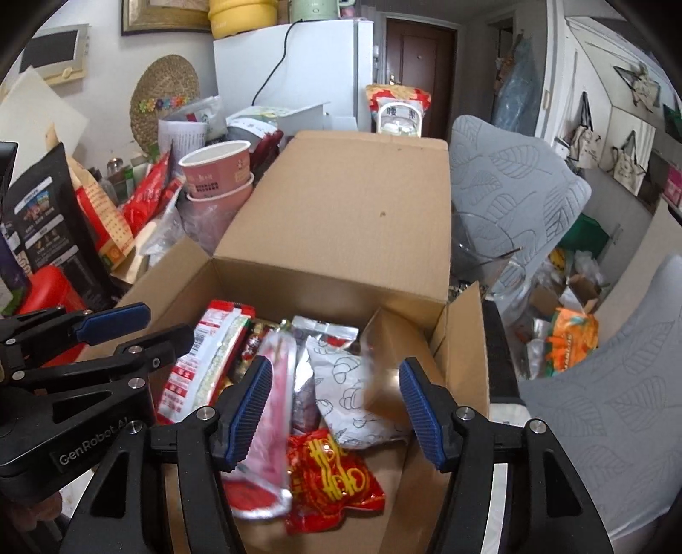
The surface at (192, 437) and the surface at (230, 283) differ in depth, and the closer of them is the surface at (192, 437).
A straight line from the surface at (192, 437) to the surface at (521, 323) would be 144.6 cm long.
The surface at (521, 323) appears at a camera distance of 110.0 cm.
